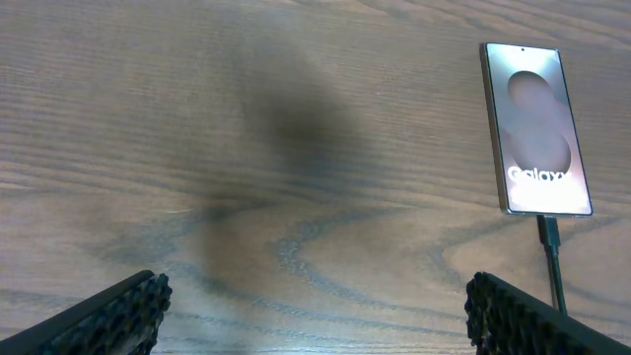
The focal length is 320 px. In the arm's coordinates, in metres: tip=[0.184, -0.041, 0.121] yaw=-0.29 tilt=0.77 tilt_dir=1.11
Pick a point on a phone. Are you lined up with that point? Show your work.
Phone: at (534, 128)
Where the gripper would land if it went straight down: (284, 281)
Gap right in the image ≈ 0.215 m
Gap up in the image ≈ 0.131 m
Image right, in the arm's axes = (cos(yaw), sin(yaw)) = (cos(-0.29), sin(-0.29)) = (0.958, -0.286)
Image up, in the arm's axes = (-sin(yaw), cos(yaw)) = (0.286, 0.958)
Move = gap right × image right + gap up × image up = 0.215 × (0.958, -0.286) + 0.131 × (0.286, 0.958) = (0.243, 0.064) m
New position = tip + move = (0.184, -0.041) + (0.243, 0.064) = (0.427, 0.023) m
Distance to move = √(0.243² + 0.064²) = 0.251 m
Lined up (within 0.02 m)? 0.251 ≥ 0.02, so no
